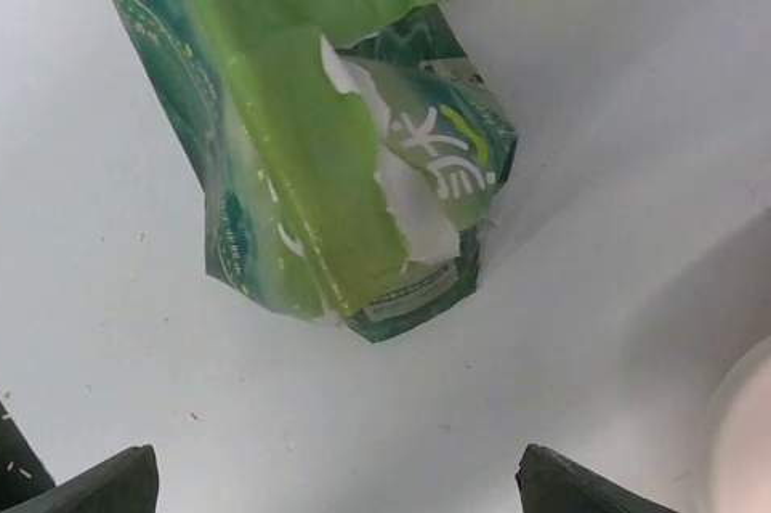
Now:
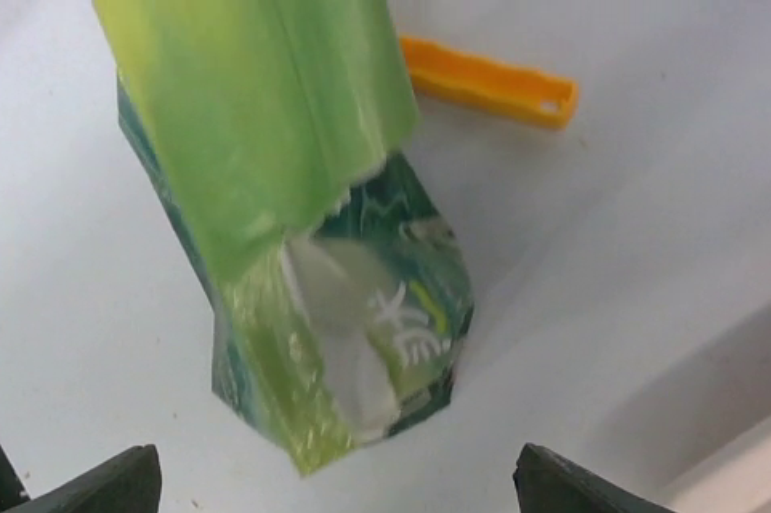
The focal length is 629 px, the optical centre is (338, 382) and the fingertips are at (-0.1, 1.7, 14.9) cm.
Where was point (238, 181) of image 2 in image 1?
out of view
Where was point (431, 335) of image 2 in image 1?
[473, 165]
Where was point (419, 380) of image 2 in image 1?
[459, 217]
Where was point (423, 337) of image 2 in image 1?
[463, 165]
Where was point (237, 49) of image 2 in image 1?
out of view
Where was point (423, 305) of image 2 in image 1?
[460, 130]
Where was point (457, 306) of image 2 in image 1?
[500, 134]
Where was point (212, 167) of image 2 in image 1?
out of view
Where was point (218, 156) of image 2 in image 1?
out of view
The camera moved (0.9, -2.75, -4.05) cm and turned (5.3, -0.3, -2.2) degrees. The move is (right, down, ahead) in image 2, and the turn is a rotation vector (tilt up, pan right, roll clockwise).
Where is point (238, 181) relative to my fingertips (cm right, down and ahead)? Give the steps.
Match in image 1: out of view, so can't triangulate
Depth ~ 16.7 cm
Right of the camera = (x - centre x) * depth / focal length = (238 - 338) * 16.7 / 629 = -2.7 cm
Down from the camera = (y - centre y) * depth / focal length = (181 - 382) * 16.7 / 629 = -5.3 cm
From the fingertips = (right, down, depth) - fingertips = (-2.7, -5.3, 16.7) - (-0.1, 1.7, 14.9) = (-2.6, -7.0, 1.8) cm
Between the fingers? no
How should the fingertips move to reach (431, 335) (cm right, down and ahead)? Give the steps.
Match in image 1: (473, 165)
Lens distortion: small
Corrected for the turn = (473, 165) rotated by (-5.3, 0.3, 2.2) degrees = (480, 233)
Disparity in y = 233 - 335 = -102 px
Pixels from centre = 233 - 382 = -149 px
Depth = (focal length * move down - pixels from centre * move ahead) / disparity = (629 * (-2.75) - (-149) * (-4.05)) / (-102) = (-1729.75 - 603.45) / (-102) = -2333.2 / (-102) = 22.9 cm
Right of the camera = (x - centre x) * depth / focal length = (431 - 338) * 22.9 / 629 = 3.4 cm
Down from the camera = (y - centre y) * depth / focal length = (335 - 382) * 22.9 / 629 = -1.7 cm
From the fingertips = (right, down, depth) - fingertips = (3.4, -1.7, 22.9) - (-0.1, 1.7, 14.9) = (3.5, -3.4, 8.0) cm
Between the fingers? no
